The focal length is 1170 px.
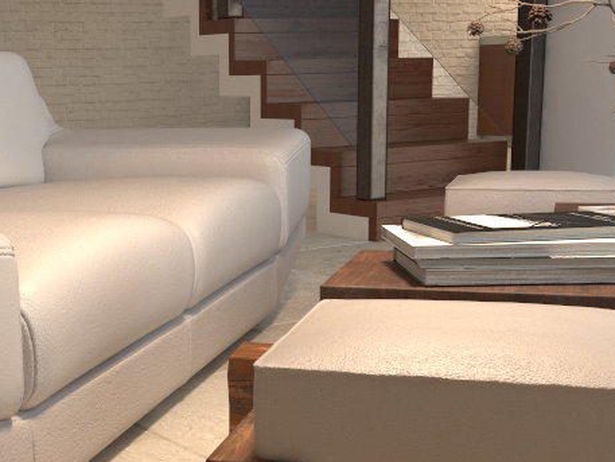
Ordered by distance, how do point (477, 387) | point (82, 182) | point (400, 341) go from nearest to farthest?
point (477, 387)
point (400, 341)
point (82, 182)

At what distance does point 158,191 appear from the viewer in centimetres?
260

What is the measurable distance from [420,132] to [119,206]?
3.26 metres

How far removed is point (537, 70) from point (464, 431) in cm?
444

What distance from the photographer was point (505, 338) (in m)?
1.18

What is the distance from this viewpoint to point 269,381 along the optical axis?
44.9 inches

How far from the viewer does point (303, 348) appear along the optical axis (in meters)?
1.19

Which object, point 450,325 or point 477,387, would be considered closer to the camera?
point 477,387

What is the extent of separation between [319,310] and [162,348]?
0.93m

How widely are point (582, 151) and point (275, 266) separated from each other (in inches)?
97.4

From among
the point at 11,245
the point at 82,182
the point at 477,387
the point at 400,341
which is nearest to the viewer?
the point at 477,387

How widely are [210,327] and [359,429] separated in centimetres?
150

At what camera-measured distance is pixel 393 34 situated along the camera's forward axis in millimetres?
6098

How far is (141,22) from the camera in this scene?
10286mm

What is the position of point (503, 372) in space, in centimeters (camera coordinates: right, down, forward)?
(18, 13, 111)

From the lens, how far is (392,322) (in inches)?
49.1

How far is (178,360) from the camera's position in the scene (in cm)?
238

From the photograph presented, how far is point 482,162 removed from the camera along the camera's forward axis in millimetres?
5511

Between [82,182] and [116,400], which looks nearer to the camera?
[116,400]

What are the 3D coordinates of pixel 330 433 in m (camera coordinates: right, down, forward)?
(0.02, 0.20, 1.13)

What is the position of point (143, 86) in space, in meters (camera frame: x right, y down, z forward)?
(-1.44, -1.25, 10.35)

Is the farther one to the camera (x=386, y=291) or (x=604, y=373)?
(x=386, y=291)

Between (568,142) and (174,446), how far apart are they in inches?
139
